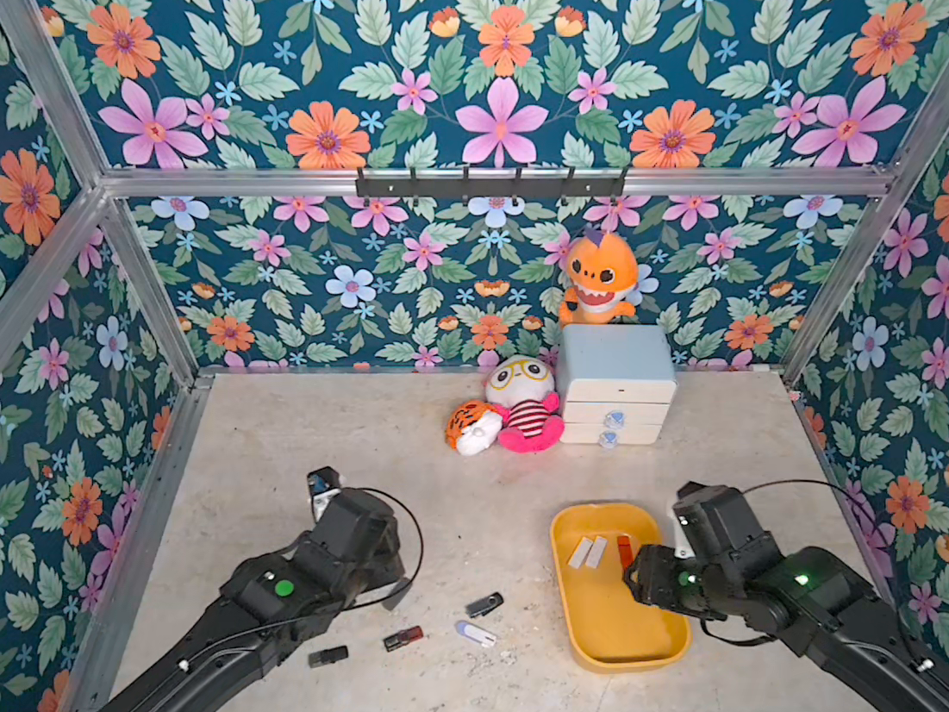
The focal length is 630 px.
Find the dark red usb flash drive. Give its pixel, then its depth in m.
(400, 639), 0.891 m
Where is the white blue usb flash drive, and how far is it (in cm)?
(470, 631), 89.7 cm
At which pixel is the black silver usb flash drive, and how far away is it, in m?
(484, 604), 0.923 m
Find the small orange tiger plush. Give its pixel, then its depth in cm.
(471, 427), 106.3 cm
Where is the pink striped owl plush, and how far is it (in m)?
(521, 389), 1.105 m
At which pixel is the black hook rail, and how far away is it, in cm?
(465, 187), 93.3 cm
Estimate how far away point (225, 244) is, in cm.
105.2
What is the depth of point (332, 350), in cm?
123.4
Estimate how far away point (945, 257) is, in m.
0.885
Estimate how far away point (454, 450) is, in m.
1.091
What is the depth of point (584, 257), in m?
0.988
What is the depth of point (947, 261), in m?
0.879
